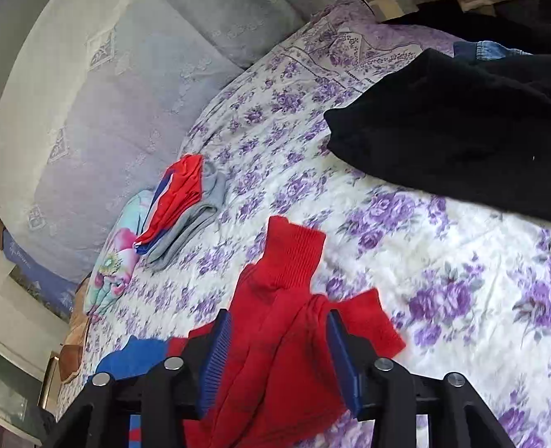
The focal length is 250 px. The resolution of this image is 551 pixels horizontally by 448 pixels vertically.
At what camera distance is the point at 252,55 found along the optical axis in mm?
644

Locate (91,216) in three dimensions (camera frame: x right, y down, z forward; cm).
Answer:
(-85.2, -6.1, 95.1)

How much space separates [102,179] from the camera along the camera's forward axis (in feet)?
2.84

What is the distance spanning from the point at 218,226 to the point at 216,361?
0.37 m

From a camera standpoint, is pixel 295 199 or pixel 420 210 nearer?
pixel 420 210

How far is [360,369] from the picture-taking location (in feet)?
0.23

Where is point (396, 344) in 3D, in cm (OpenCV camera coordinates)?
(6.8, 6.6, 11.9)

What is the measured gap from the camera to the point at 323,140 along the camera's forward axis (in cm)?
36.5

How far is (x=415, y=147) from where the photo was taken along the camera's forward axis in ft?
0.62

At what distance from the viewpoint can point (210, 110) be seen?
720 mm

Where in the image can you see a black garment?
(483,135)

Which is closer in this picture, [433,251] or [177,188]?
[433,251]

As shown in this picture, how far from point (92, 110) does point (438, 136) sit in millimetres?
1042

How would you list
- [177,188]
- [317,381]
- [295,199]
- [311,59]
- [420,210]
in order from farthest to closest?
[311,59]
[177,188]
[295,199]
[420,210]
[317,381]

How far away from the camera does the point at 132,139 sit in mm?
803

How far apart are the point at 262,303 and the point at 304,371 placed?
5.9cm

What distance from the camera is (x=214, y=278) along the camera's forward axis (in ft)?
1.11

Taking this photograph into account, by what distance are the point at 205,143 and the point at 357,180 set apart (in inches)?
23.35
